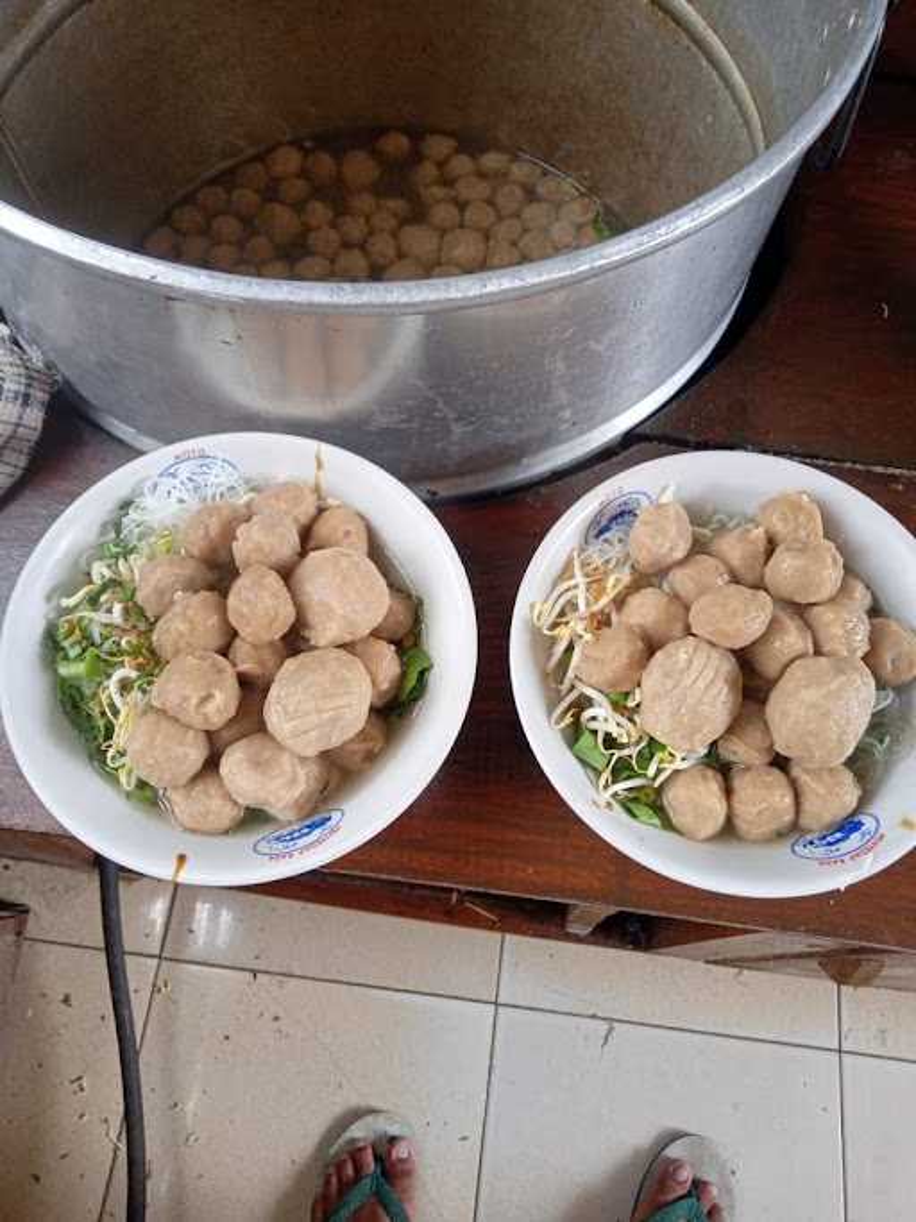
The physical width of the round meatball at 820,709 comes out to 46 mm.
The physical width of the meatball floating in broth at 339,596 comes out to 39 mm.
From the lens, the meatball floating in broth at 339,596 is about 626 mm away.
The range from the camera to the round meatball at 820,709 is 615 mm.
